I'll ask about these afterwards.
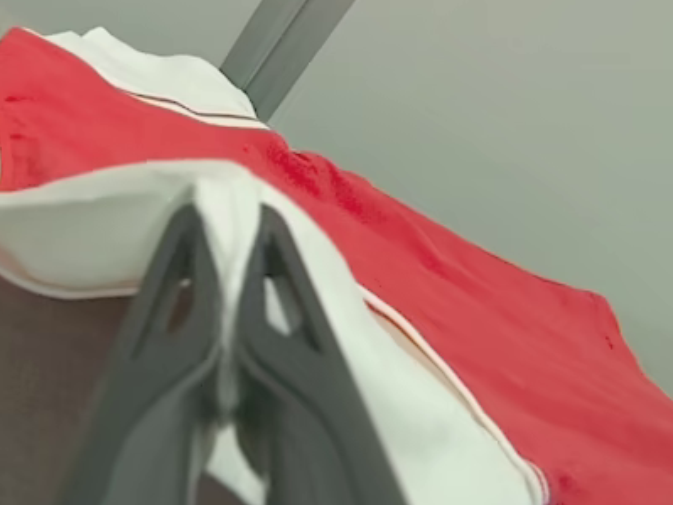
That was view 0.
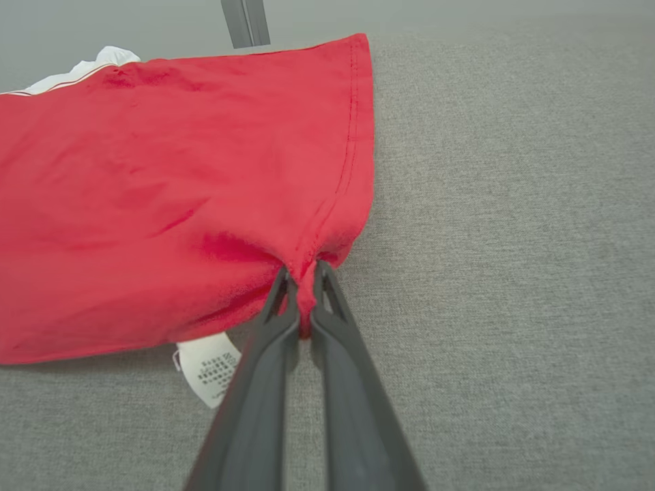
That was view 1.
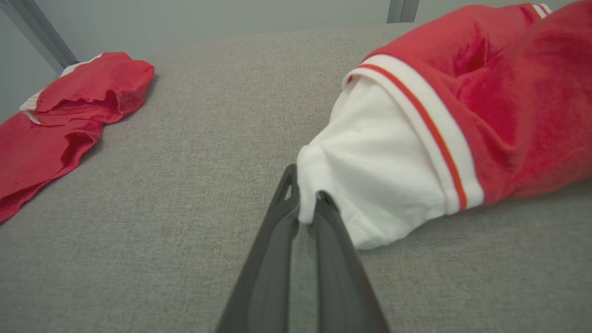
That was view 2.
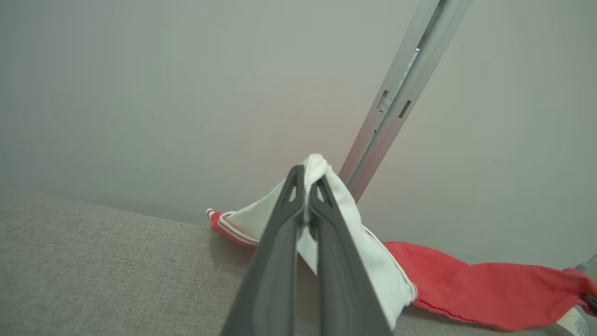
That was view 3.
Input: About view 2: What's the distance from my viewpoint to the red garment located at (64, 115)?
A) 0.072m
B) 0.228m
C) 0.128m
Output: B
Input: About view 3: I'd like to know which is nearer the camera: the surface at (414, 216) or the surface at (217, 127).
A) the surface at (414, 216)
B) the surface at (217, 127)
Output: B
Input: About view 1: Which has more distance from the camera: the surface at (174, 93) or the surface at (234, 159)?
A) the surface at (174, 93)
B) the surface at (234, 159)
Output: A
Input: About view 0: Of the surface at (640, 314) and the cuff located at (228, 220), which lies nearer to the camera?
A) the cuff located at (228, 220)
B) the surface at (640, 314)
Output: A
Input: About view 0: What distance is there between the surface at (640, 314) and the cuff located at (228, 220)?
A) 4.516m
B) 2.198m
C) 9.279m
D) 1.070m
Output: D
